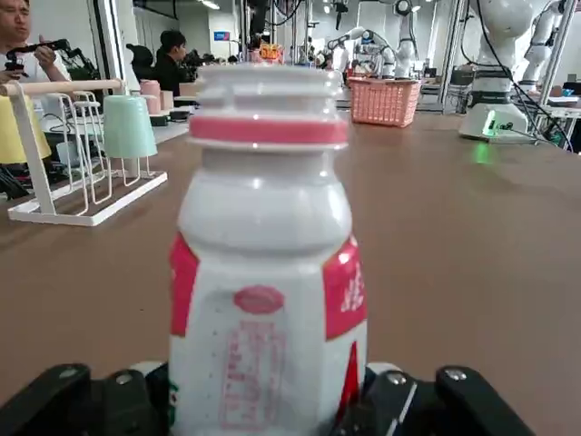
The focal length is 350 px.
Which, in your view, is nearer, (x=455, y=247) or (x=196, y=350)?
(x=196, y=350)

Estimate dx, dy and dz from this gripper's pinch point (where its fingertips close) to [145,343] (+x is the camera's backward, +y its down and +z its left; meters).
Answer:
(-0.122, 0.045, 0.108)

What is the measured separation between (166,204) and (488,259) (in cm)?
46.1

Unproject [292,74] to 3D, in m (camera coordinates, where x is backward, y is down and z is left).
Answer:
(-0.076, -0.032, 0.000)

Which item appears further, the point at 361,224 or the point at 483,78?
the point at 483,78

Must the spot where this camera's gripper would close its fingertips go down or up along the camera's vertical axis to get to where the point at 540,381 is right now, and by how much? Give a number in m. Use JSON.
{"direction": "down", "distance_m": 0.063}

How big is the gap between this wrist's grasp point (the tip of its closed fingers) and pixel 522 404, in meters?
0.191

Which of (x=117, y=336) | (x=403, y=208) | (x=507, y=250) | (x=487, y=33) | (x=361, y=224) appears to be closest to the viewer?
(x=117, y=336)

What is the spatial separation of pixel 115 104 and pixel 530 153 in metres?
1.016

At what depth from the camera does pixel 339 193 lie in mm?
85

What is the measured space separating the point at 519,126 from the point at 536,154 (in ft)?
0.770

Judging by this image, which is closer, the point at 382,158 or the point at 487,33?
the point at 382,158

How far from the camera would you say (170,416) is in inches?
3.77

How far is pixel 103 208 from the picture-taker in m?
0.534

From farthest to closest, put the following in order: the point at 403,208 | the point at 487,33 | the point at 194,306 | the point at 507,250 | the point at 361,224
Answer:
1. the point at 487,33
2. the point at 403,208
3. the point at 361,224
4. the point at 507,250
5. the point at 194,306

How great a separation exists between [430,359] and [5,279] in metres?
0.410

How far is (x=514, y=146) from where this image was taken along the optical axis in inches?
41.44

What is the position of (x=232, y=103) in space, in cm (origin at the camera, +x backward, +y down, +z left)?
(-7.7, -2.6, 1.3)

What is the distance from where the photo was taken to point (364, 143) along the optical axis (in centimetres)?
104.8

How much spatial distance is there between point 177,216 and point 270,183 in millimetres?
469

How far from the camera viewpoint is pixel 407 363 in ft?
0.865

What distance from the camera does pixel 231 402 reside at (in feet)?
0.276

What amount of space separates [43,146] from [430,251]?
1.773ft

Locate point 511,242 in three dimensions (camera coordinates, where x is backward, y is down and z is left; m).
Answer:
(-0.452, 0.026, -0.284)

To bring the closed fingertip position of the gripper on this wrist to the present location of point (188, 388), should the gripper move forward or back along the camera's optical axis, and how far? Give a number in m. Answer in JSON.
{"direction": "back", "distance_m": 0.070}

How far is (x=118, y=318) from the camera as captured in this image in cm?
30.5

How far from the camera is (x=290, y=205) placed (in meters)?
0.076
